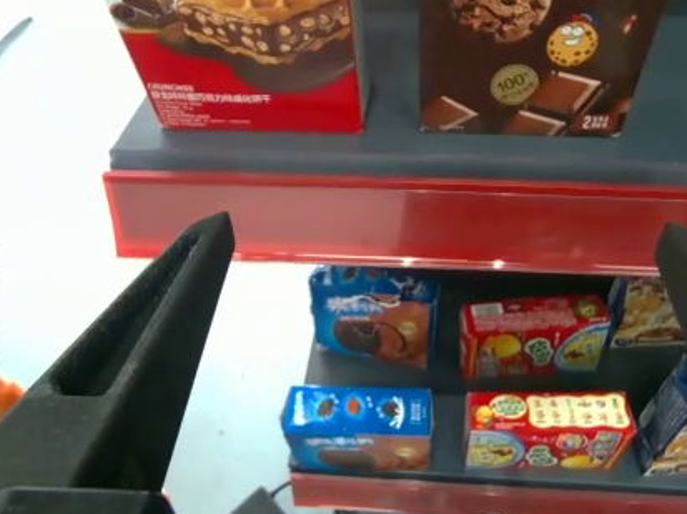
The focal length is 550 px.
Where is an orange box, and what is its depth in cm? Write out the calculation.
Pixel: (536, 429)
Opposite edges: (468, 430), (634, 430)
Size in pixels = 634 - 468 = 166 px
Real size: about 15.1 cm
Distance = focal length * real size / size in pixels = 550 * 15.1 / 166 = 50.0 cm
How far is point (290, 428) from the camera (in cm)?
50.4
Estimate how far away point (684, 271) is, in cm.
11.5
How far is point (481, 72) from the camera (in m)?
0.230
